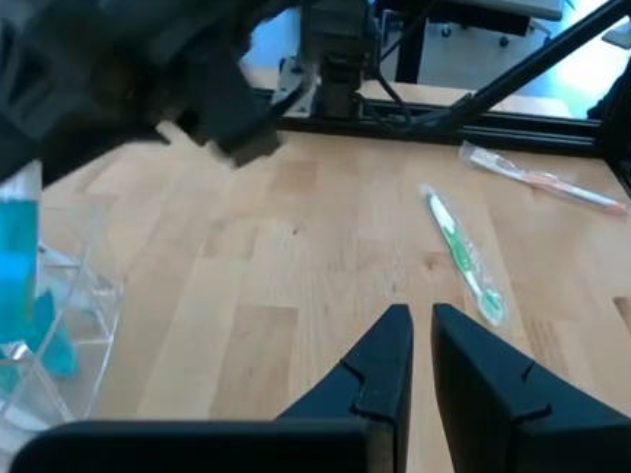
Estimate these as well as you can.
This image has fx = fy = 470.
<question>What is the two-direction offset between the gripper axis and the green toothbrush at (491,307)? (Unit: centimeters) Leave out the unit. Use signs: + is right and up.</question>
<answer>[+8.9, -13.7]</answer>
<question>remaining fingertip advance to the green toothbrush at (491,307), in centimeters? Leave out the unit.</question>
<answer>25.9</answer>
